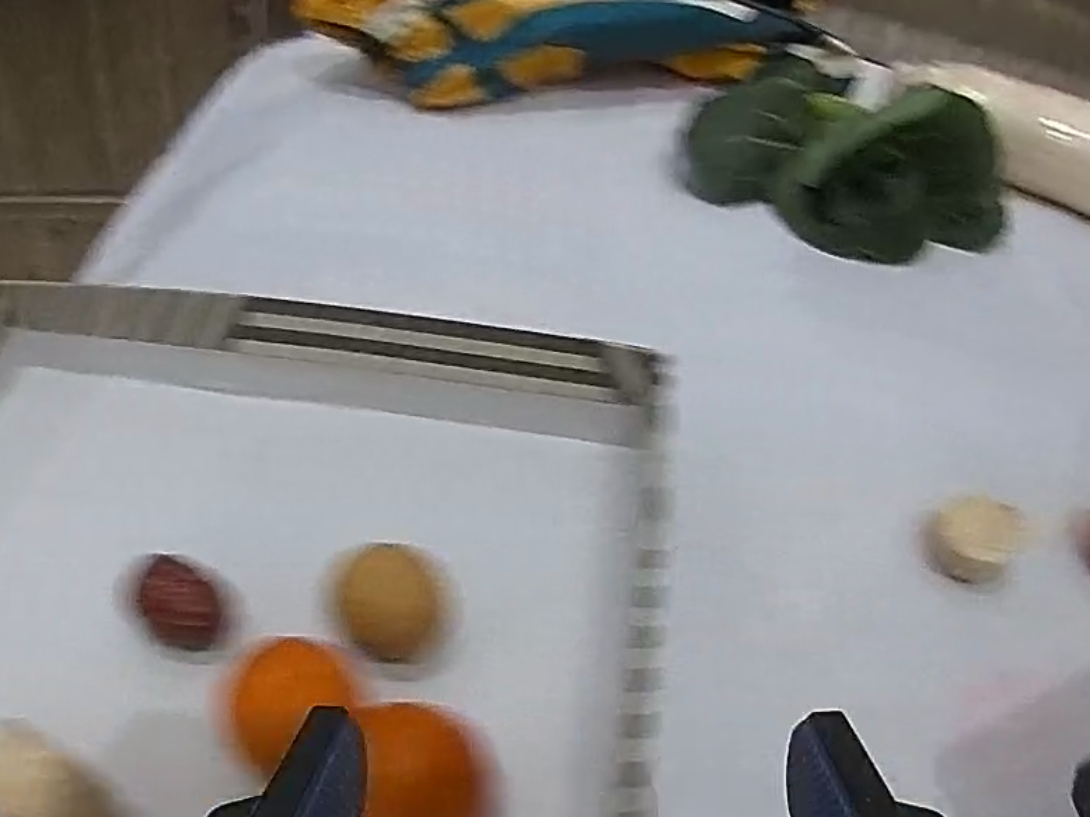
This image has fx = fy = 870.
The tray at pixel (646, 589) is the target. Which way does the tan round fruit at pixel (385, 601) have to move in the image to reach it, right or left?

right

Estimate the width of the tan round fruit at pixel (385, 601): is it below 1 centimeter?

no

